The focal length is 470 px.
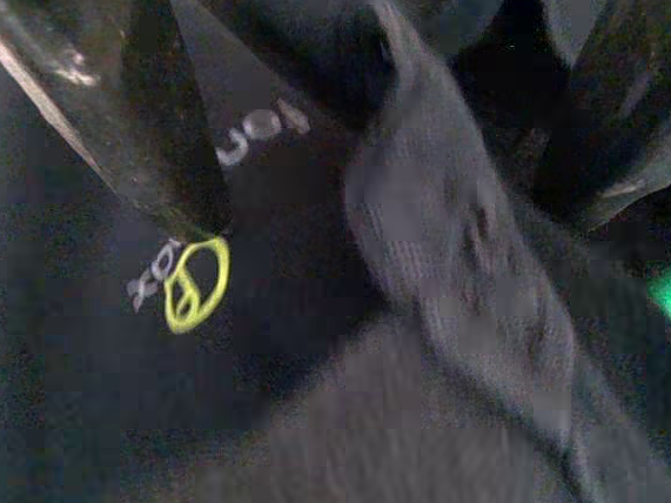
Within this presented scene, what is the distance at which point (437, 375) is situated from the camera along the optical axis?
6.2cm

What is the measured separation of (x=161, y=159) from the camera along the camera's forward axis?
6.9 cm

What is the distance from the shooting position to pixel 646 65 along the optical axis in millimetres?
62

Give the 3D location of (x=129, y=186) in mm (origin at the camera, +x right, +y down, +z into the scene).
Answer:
(-31, -10, 72)

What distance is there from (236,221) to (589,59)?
0.240ft

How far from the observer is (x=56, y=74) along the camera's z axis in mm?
56

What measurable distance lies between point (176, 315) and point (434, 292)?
0.066m

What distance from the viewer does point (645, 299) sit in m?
0.077

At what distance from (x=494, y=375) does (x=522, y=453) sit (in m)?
0.011

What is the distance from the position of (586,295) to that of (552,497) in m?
0.032

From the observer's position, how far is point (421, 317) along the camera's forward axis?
63mm

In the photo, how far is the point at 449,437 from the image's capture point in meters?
0.061

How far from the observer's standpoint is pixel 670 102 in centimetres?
6.1

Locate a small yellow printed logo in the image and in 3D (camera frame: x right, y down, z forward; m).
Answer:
(195, 284), at (-0.031, 0.008, 0.106)

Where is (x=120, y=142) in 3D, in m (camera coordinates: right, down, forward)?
(-0.029, -0.015, 0.064)
